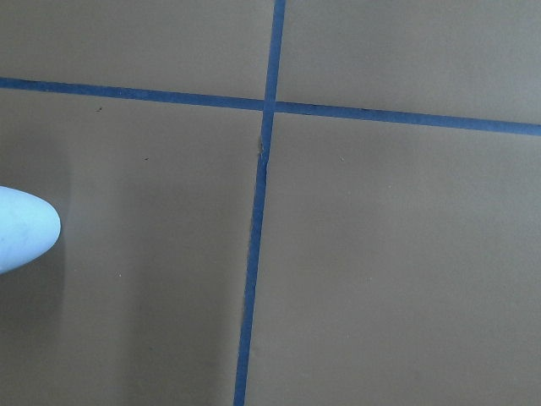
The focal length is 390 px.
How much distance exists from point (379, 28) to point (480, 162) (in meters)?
0.155

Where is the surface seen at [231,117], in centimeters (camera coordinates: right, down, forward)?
(-3.8, -7.9, 36.6)

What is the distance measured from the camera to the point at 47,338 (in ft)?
1.214

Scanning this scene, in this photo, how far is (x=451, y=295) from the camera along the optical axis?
35.8 centimetres

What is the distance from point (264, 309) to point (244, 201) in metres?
0.102

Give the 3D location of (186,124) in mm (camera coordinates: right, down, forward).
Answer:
(-80, -72, 367)

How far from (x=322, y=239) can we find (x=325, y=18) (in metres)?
0.206

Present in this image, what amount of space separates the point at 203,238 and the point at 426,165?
21.7cm

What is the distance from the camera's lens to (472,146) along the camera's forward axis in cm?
35.8

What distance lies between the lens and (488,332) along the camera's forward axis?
357 millimetres

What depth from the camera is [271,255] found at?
1.194ft

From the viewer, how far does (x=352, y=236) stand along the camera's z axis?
1.186 ft

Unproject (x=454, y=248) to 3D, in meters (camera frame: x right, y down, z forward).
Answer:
(0.168, 0.043, 0.359)

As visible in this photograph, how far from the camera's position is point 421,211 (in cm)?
36.0

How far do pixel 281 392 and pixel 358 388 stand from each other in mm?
71

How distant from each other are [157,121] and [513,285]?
0.362 meters

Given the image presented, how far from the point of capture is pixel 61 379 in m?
0.369

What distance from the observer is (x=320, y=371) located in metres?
0.362
